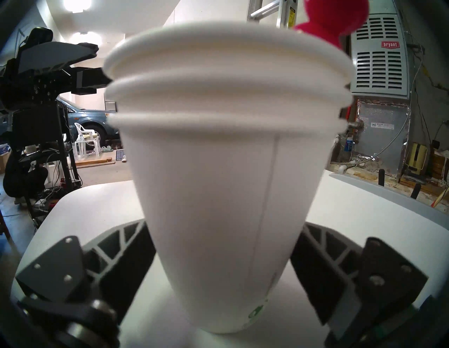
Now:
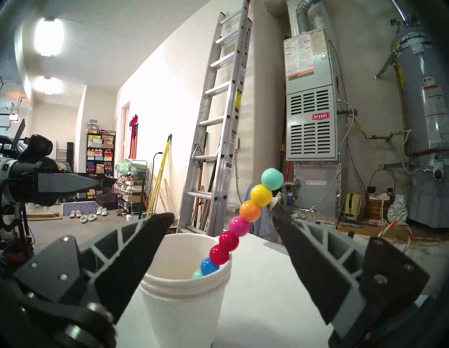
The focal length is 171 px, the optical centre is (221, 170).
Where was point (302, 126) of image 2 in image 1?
[370, 54]
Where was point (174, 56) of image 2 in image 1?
out of view
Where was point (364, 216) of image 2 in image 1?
[425, 173]
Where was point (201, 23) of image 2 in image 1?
out of view
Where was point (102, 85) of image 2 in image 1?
[140, 31]
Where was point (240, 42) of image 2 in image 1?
out of view
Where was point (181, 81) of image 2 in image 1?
[222, 10]
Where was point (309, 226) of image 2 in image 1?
on the gripper
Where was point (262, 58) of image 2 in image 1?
out of view
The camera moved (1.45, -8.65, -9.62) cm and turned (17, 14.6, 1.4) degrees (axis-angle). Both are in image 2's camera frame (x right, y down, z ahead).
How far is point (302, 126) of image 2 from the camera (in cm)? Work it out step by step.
Same point in image 1: (370, 54)
Lens distortion: too large to triangulate
Depth: about 119.7 cm
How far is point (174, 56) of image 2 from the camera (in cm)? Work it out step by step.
Same point in image 1: out of view, so can't triangulate
Depth: about 243.9 cm
